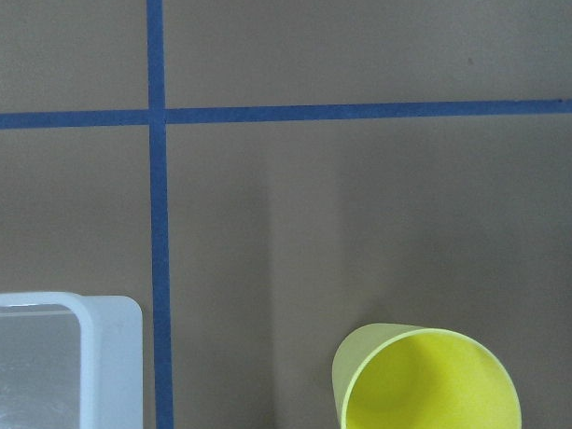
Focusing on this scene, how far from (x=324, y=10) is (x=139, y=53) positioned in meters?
0.121

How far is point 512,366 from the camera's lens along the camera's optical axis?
26.5cm

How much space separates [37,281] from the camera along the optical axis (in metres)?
0.252

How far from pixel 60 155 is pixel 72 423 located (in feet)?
0.509

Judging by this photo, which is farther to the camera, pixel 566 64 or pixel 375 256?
pixel 566 64

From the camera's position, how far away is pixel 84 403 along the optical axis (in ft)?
0.496

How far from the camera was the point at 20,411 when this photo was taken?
0.242 m

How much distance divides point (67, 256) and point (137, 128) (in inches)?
3.42

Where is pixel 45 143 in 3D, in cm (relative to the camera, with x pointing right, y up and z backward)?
(-14.4, 4.3, -26.1)

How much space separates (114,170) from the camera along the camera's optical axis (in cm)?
26.2

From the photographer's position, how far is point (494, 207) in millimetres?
275

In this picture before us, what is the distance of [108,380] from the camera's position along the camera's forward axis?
0.173 m

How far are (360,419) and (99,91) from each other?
0.818ft

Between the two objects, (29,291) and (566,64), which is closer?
(29,291)

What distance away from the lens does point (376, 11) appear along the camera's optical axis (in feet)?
0.936

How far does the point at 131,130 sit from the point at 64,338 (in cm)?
12.7

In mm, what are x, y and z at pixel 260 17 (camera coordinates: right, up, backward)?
(-16, 127, -279)

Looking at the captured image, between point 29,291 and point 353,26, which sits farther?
point 353,26

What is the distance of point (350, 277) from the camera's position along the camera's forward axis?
0.264 meters

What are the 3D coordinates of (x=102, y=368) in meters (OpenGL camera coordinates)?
(-0.070, -0.058, -0.164)

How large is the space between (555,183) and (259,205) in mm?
192
